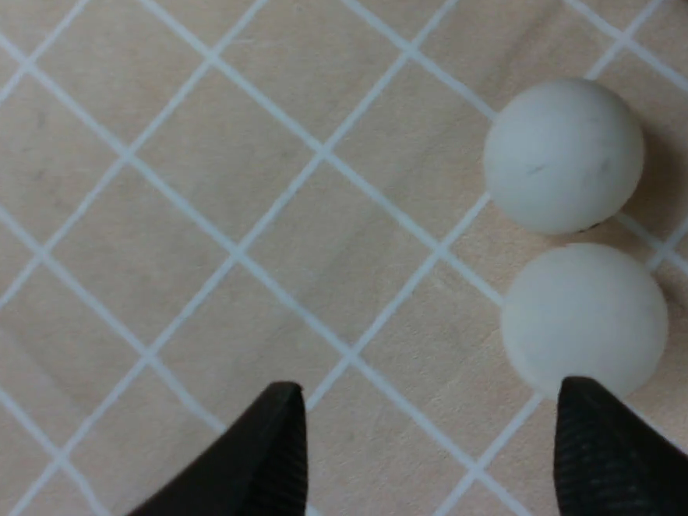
### Checking: how far is the ball at x=563, y=158 from my camera right now? In inches, please. No need to be exact.
7 in

### Am I right that the ball at x=563, y=158 is wider than 2.6 in?
nope

